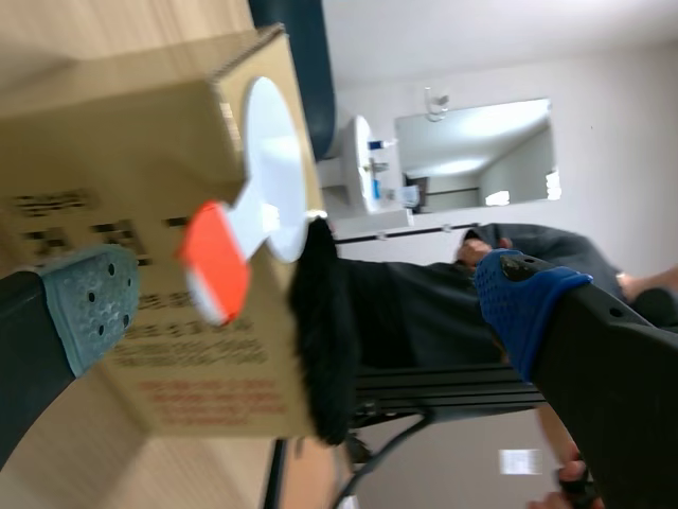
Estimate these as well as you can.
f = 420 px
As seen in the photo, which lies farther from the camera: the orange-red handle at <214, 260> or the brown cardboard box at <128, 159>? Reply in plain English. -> For the orange-red handle at <214, 260> versus the brown cardboard box at <128, 159>, the deeper object is the brown cardboard box.
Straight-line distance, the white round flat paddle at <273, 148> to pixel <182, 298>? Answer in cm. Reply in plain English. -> The distance separating the white round flat paddle at <273, 148> and pixel <182, 298> is roughly 6.8cm.
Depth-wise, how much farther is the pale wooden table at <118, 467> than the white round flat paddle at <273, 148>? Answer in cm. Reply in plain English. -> Behind the white round flat paddle at <273, 148>, at a greater camera distance, sits the pale wooden table at <118, 467>, by 4.4cm.
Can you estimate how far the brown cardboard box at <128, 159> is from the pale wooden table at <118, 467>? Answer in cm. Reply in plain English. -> The distance from the pale wooden table at <118, 467> to the brown cardboard box at <128, 159> is 15.9cm.
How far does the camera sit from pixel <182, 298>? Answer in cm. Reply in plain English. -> The camera sees pixel <182, 298> at a depth of 16.3cm.
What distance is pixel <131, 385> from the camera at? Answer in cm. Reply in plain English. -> The range from the camera to pixel <131, 385> is 20.1cm.
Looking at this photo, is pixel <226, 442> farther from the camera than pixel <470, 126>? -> No.
